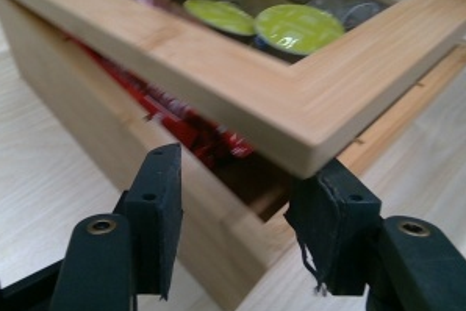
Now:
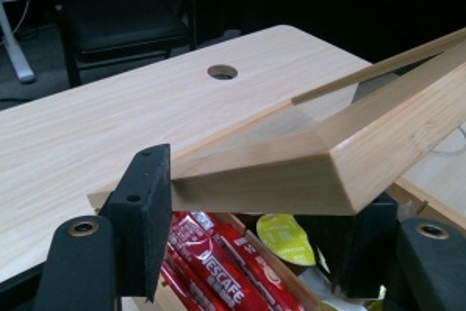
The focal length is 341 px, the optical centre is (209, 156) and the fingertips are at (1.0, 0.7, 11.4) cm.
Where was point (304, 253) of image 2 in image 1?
[237, 26]
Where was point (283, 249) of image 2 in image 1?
[213, 19]
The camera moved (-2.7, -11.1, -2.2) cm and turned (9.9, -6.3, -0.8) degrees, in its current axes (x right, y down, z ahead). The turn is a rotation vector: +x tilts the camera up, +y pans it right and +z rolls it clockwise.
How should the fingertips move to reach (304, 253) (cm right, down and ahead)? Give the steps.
Match in image 1: (237, 26)
Lens distortion: small
With the camera's turn undone = (237, 26) rotated by (-9.9, 6.3, 0.8) degrees = (274, 89)
Disparity in y = 89 - 253 = -164 px
Pixels from centre = 89 - 156 = -67 px
Depth = (focal length · move down - pixels from centre · move ahead) / disparity = (341 · (-11.1) - (-67) · (-2.2)) / (-164) = (-3785.1 - 147.4) / (-164) = -3932.5 / (-164) = 24.0 cm
Right of the camera = (x - centre x) · depth / focal length = (304 - 209) · 24.0 / 341 = 6.7 cm
Down from the camera = (y - centre y) · depth / focal length = (253 - 156) · 24.0 / 341 = 6.8 cm
Offset = (right, down, depth) - fingertips = (6.7, 6.8, 24.0) - (1.0, 0.7, 11.4) = (5.7, 6.1, 12.6) cm
Would the fingertips close on that exact spot? no
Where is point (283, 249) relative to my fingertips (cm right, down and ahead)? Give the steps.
Match in image 1: (213, 19)
Lens distortion: small
With the camera's turn undone = (213, 19) rotated by (-9.9, 6.3, 0.8) degrees = (251, 83)
Disparity in y = 83 - 249 = -166 px
Pixels from centre = 83 - 156 = -73 px
Depth = (focal length · move down - pixels from centre · move ahead) / disparity = (341 · (-11.1) - (-73) · (-2.2)) / (-166) = (-3785.1 - 160.6) / (-166) = -3945.7 / (-166) = 23.8 cm
Right of the camera = (x - centre x) · depth / focal length = (283 - 209) · 23.8 / 341 = 5.2 cm
Down from the camera = (y - centre y) · depth / focal length = (249 - 156) · 23.8 / 341 = 6.5 cm
Offset = (right, down, depth) - fingertips = (5.2, 6.5, 23.8) - (1.0, 0.7, 11.4) = (4.2, 5.8, 12.4) cm
Would the fingertips close on that exact spot? no
